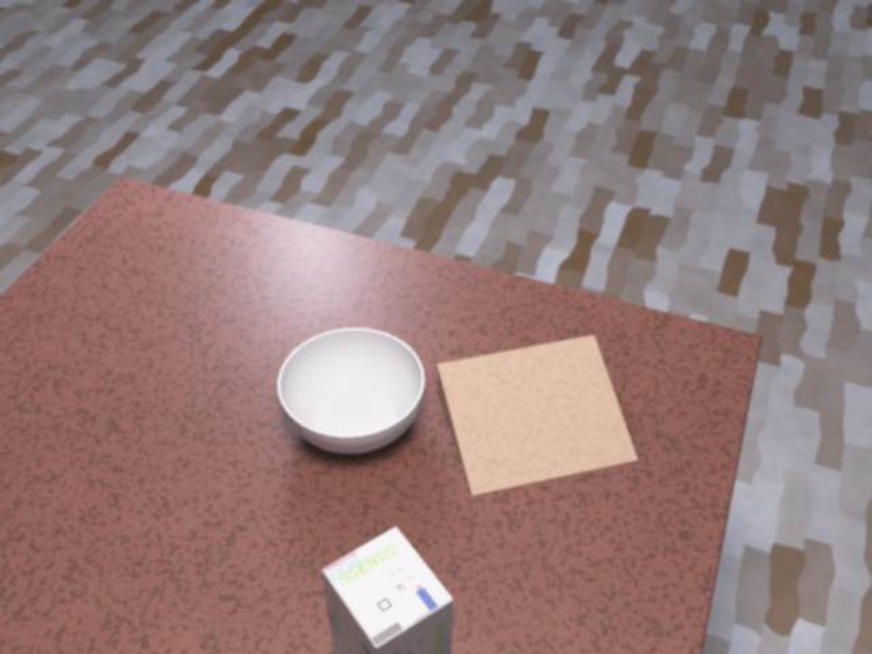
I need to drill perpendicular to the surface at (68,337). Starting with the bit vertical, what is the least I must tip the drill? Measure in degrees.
0°
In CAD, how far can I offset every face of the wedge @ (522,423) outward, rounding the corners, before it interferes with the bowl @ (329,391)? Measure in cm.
1.6 centimeters
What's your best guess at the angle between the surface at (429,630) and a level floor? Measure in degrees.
90°
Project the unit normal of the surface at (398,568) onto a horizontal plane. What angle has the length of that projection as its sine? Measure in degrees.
0°
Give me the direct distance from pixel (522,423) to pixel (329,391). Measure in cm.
15.5 centimeters
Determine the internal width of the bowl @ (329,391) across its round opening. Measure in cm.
10.5 centimeters
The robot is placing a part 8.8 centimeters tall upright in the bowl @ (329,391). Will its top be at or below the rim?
no
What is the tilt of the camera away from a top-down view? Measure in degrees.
45°
